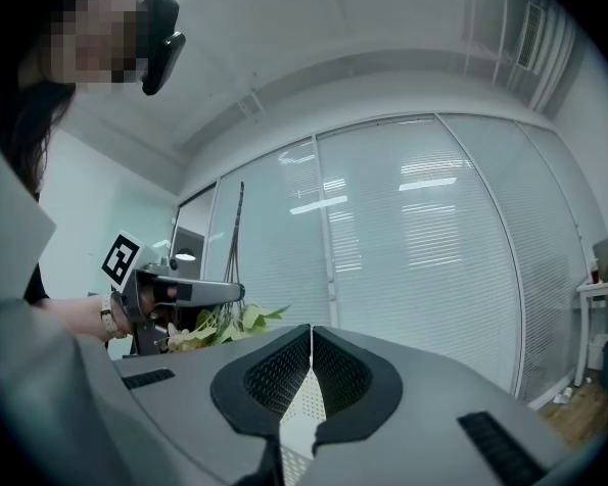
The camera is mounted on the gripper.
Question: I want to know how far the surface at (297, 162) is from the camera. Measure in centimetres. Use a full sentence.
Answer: Along the camera's viewing axis, the surface at (297, 162) is 112.6 centimetres out.

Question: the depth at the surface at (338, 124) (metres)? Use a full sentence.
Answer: From the lens, the surface at (338, 124) is about 1.086 metres away.

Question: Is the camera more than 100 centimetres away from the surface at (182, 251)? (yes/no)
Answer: Yes

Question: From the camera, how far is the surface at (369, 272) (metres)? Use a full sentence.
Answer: The surface at (369, 272) sits 0.742 metres from the camera.

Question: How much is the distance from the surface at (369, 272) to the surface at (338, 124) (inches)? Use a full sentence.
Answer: distance from the surface at (369, 272) to the surface at (338, 124) is roughly 47.0 inches

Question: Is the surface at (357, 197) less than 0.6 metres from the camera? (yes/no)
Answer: No

